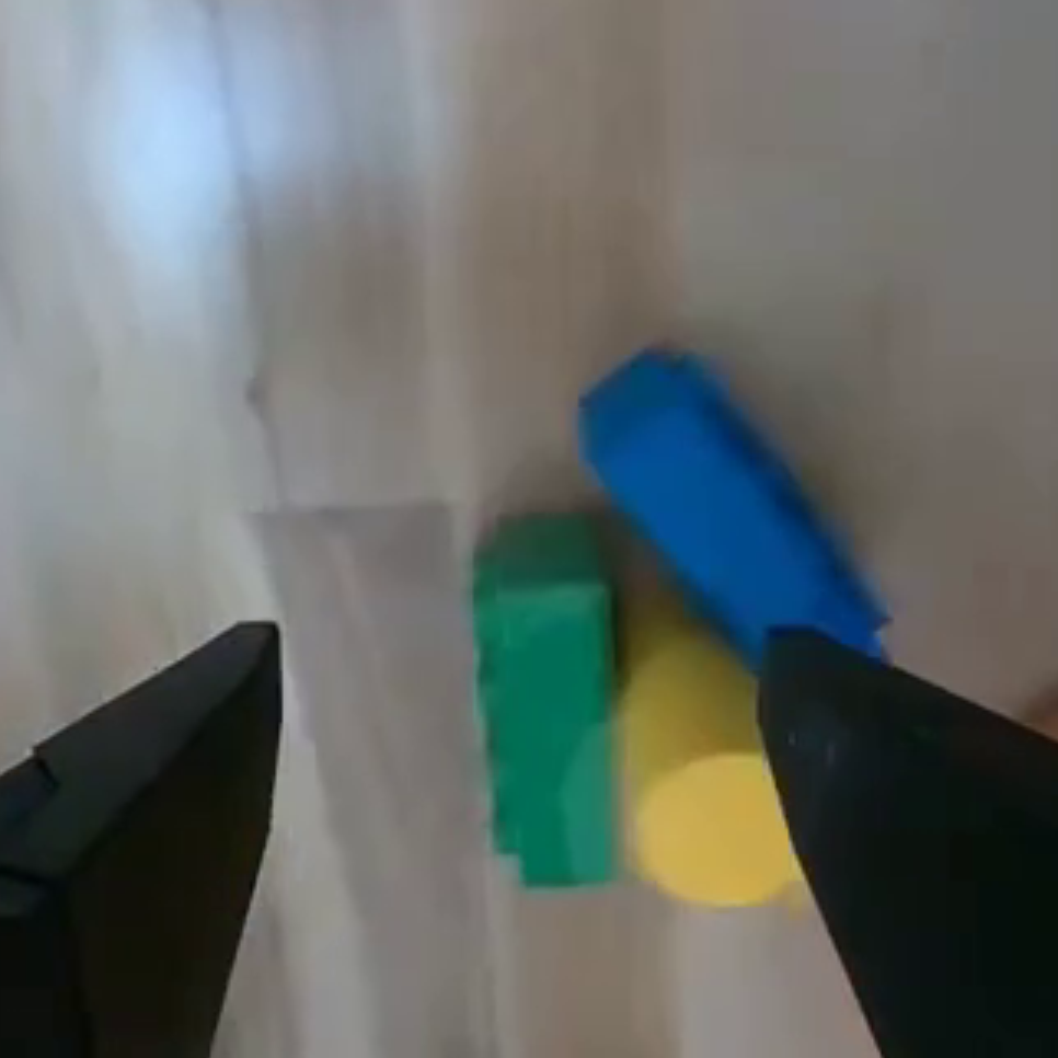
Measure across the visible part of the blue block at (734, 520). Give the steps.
Real size ≈ 2.6 cm
Edge pixels: (672, 569), (792, 477)
Apparent size = √((792 − 672)² + (569 − 477)²) = 151 px
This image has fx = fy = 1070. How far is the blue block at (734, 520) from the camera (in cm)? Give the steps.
Depth = focal length × real size ÷ apparent size = 1070 × 2.6 ÷ 151 = 18.4 cm
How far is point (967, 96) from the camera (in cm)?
17.8
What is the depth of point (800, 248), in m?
0.188
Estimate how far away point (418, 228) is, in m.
0.188
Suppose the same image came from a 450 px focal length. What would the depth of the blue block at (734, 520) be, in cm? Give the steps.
Depth = focal length × real size ÷ apparent size = 450 × 2.6 ÷ 151 = 7.7 cm
